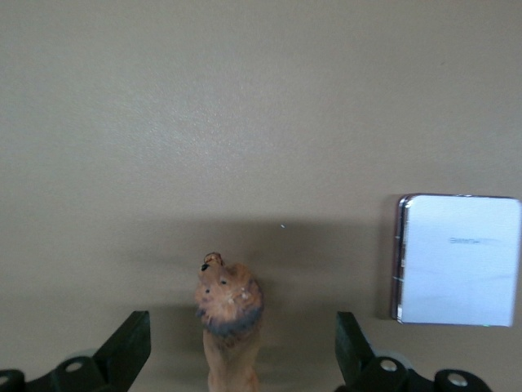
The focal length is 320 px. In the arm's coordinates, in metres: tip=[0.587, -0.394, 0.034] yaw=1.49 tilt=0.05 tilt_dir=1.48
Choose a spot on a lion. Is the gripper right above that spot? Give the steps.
Lion: at (230, 314)
Where the gripper would land: (243, 319)
Offset right in the picture ≈ -0.006 m
Offset up in the picture ≈ 0.011 m
Picture right, in the arm's axes = (cos(yaw), sin(yaw)) = (cos(1.49), sin(1.49)) = (0.081, 0.997)
Picture up, in the arm's axes = (-sin(yaw), cos(yaw)) = (-0.997, 0.081)
Move = offset right × picture right + offset up × picture up = -0.006 × (0.081, 0.997) + 0.011 × (-0.997, 0.081) = (-0.011, -0.005) m
Target = tip + move = (0.587, -0.394) + (-0.011, -0.005) = (0.576, -0.399) m
Length of the move = √((-0.011)² + (-0.005)²) = 0.012 m
Lined up (within 0.02 m)? 0.012 < 0.02, so yes
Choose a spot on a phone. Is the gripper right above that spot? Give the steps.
Phone: at (457, 260)
Where the gripper would land: (243, 319)
Offset right in the picture ≈ 0.136 m
Offset up in the picture ≈ 0.018 m
Picture right, in the arm's axes = (cos(yaw), sin(yaw)) = (cos(1.49), sin(1.49)) = (0.081, 0.997)
Picture up, in the arm's axes = (-sin(yaw), cos(yaw)) = (-0.997, 0.081)
Move = offset right × picture right + offset up × picture up = 0.136 × (0.081, 0.997) + 0.018 × (-0.997, 0.081) = (-0.007, 0.137) m
Target = tip + move = (0.587, -0.394) + (-0.007, 0.137) = (0.580, -0.257) m
Length of the move = √((-0.007)² + 0.137²) = 0.137 m
Lined up (within 0.02 m)? 0.137 ≥ 0.02, so no
